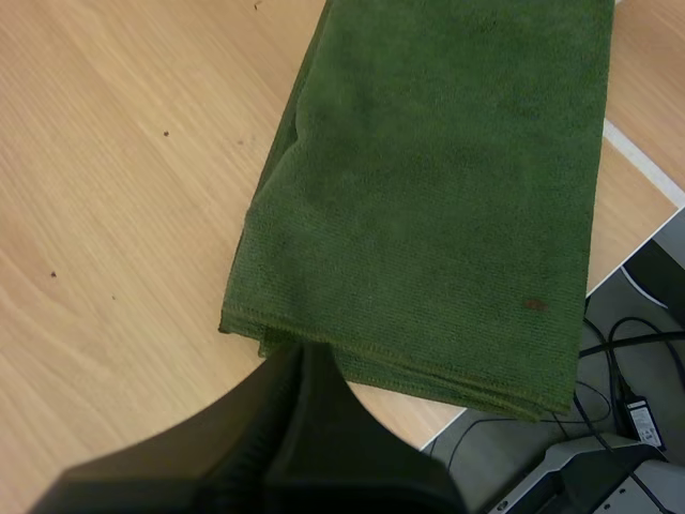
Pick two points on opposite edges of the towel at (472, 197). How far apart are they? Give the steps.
Actual size ≈ 20.8 cm
Opposite edges: (262, 173), (593, 212)
Apparent size = √((593 − 262)² + (212 − 173)²) = 333 px
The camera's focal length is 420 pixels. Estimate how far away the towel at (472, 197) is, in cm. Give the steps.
Depth = focal length × actual size ÷ apparent size = 420 × 20.8 ÷ 333 = 26.2 cm
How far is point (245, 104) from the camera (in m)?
0.29
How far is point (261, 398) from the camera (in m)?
0.09
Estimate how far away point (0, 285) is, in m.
0.25
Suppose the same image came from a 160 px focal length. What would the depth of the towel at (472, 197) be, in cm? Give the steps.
Depth = focal length × actual size ÷ apparent size = 160 × 20.8 ÷ 333 = 10.0 cm
